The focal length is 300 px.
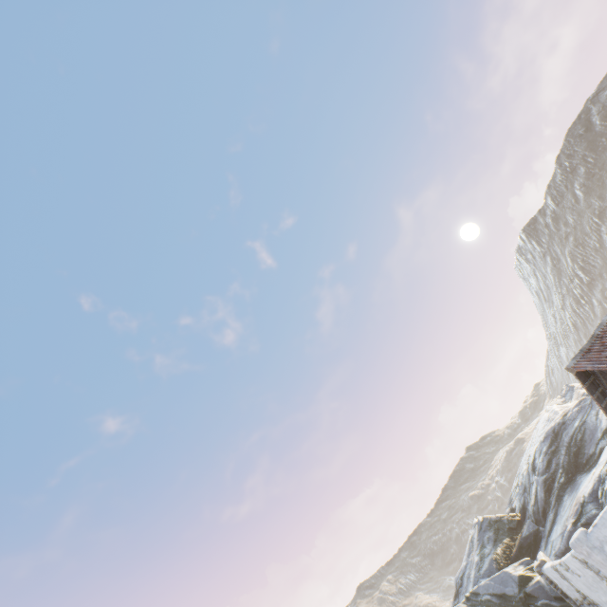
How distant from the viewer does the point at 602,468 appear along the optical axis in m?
17.8

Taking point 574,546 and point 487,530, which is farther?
point 487,530

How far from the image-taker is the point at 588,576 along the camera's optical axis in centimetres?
1162

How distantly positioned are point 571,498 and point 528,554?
5256 millimetres

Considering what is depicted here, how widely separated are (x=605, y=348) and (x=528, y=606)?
15.4 m

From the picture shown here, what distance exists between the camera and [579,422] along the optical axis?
23.2 m

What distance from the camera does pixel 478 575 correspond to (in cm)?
2130

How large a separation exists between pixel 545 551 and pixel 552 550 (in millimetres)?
1522

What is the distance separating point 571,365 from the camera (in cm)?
1152

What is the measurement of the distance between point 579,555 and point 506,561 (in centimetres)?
1441

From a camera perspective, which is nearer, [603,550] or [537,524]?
[603,550]

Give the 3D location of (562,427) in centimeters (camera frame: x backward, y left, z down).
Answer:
(-2434, -2081, 993)

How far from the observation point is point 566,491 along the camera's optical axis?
21.1 m

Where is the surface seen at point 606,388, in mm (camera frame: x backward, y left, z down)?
(-11516, -11498, 3221)

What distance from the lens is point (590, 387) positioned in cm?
1155

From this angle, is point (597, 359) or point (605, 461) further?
point (605, 461)

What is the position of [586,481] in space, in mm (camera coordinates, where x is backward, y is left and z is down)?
(-18922, -17651, 11087)

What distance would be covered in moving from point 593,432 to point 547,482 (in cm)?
495

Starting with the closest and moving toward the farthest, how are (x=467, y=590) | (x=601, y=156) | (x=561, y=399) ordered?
1. (x=467, y=590)
2. (x=561, y=399)
3. (x=601, y=156)

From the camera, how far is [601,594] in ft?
38.2

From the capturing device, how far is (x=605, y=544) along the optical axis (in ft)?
35.2

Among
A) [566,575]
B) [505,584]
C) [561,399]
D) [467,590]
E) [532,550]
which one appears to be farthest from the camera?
[561,399]

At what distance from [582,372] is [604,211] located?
3827 inches
